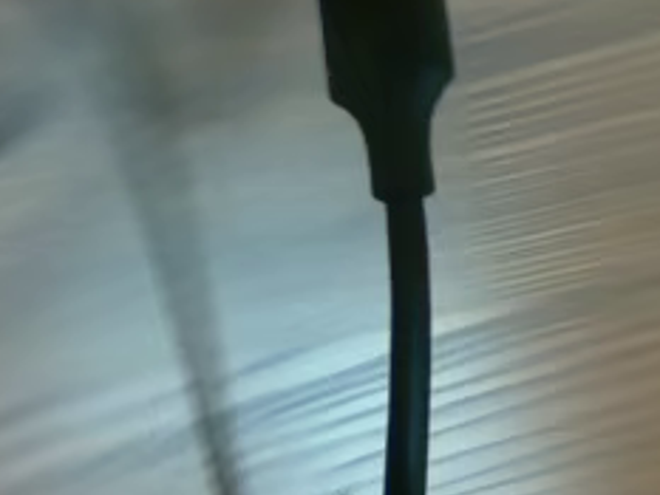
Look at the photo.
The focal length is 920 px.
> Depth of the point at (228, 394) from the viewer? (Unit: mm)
Around 281 millimetres
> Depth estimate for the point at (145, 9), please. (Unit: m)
Around 0.231 metres
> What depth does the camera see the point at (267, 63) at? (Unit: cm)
Around 23.9 centimetres
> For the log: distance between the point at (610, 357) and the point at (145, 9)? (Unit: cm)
Around 17.7 centimetres
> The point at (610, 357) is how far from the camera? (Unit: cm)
Around 29.2 centimetres
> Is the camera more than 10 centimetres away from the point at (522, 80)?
Yes
